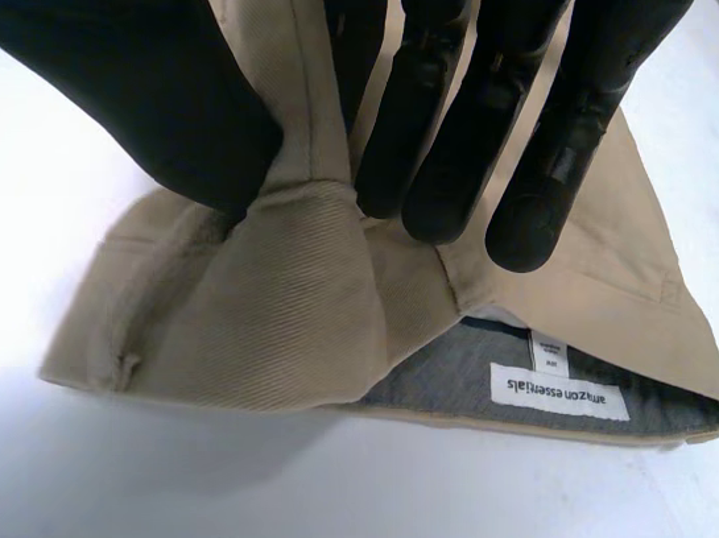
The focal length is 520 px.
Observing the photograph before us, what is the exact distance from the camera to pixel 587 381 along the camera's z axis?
0.770ft

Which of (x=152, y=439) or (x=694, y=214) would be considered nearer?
(x=152, y=439)

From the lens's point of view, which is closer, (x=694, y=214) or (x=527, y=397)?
(x=527, y=397)

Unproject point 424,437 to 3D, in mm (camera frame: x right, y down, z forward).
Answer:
(24, 63, 196)

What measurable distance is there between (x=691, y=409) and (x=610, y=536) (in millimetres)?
78

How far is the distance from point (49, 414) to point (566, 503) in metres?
0.190

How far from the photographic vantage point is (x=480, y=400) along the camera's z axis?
0.211 m

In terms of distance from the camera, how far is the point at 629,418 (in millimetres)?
233

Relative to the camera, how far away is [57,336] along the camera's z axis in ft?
0.546

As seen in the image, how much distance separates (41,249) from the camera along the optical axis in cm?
17.7

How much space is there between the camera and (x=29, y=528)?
0.475 feet

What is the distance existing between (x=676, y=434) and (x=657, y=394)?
1.9 cm

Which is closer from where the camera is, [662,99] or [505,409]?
[505,409]

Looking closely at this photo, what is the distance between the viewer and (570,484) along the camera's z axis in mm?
213

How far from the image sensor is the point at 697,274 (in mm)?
325

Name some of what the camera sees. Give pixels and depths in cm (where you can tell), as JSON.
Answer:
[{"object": "waistband", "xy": [421, 296]}, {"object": "white label", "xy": [561, 389], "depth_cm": 22.8}]

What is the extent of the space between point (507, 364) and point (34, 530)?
0.576 ft

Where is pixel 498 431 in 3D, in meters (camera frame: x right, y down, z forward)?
(0.056, 0.066, 0.210)
